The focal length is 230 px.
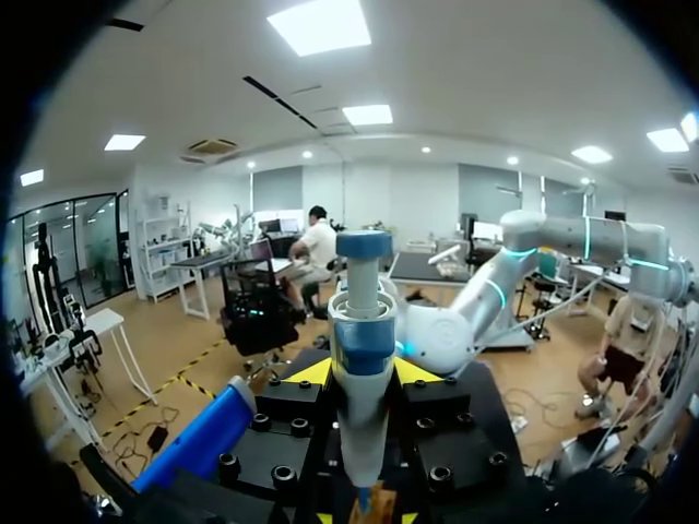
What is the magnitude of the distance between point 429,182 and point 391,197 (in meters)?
0.942

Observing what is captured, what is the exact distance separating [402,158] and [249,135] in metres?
3.293

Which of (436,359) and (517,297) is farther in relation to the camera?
(517,297)

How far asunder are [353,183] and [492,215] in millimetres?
3349

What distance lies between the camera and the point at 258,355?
6.417ft

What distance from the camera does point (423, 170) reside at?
474.6 centimetres

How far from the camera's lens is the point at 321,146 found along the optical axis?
12.352ft

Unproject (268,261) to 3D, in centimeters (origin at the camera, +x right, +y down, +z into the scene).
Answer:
(-70.5, -8.6, 167.9)

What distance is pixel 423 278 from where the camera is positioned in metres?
1.777

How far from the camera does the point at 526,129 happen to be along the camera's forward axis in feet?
7.015

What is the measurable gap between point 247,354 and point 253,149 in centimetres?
386.5

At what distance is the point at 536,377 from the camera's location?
1.449 metres

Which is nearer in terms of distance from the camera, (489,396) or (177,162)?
(489,396)

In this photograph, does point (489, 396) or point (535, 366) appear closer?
point (489, 396)

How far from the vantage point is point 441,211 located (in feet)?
16.001

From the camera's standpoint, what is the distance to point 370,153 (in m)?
4.361

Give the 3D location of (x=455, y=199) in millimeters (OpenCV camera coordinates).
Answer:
(2166, -1666, 4757)

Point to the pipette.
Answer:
(359, 328)
